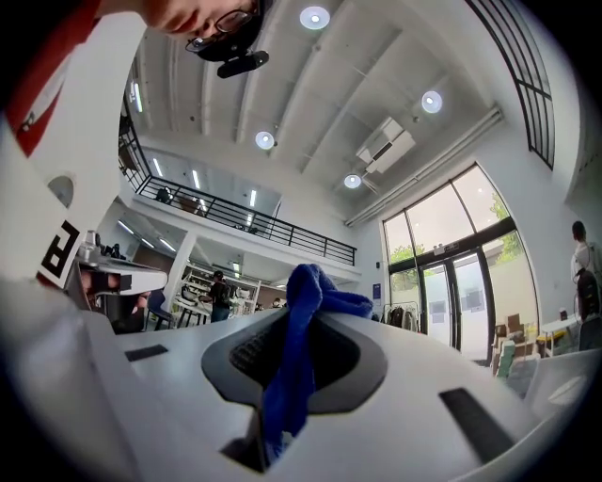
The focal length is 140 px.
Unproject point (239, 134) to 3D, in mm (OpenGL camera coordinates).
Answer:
(-2420, 4111, -4528)

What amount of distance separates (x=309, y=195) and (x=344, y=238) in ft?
7.651

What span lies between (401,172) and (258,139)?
4.806 metres

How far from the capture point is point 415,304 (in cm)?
294.5

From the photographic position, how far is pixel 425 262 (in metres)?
3.180

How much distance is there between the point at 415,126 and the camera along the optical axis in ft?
9.653

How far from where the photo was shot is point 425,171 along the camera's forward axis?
3.117 meters

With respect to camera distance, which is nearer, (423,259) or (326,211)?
(423,259)

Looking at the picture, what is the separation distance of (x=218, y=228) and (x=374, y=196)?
5.655 m

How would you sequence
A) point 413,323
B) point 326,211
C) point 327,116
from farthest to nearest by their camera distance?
point 326,211 > point 327,116 > point 413,323

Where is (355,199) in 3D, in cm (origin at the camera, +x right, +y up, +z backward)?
(245.1, 187.7, -618.5)

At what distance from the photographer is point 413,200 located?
12.801 ft

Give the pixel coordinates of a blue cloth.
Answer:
(299, 351)

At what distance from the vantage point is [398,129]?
2.811 meters

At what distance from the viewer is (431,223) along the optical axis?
3.304 meters

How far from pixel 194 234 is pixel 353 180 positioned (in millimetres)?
5094

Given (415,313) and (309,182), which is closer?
(415,313)

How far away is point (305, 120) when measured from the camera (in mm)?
3927
